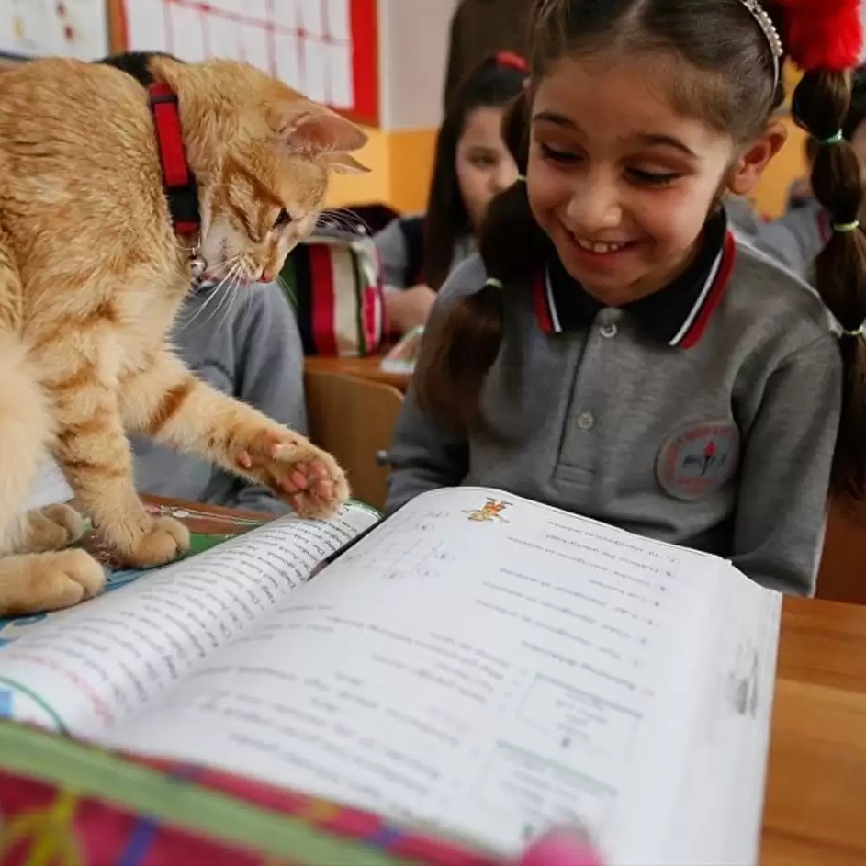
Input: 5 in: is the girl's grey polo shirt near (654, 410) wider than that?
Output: Yes.
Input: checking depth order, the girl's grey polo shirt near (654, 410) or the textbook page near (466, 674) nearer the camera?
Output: The textbook page.
